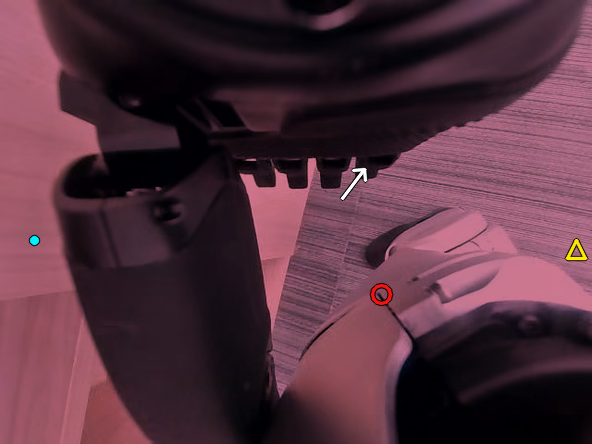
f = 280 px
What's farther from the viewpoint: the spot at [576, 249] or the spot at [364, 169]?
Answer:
spot at [576, 249]
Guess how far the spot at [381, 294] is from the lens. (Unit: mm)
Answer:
78
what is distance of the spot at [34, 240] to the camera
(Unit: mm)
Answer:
185
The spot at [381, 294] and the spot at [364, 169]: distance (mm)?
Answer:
48
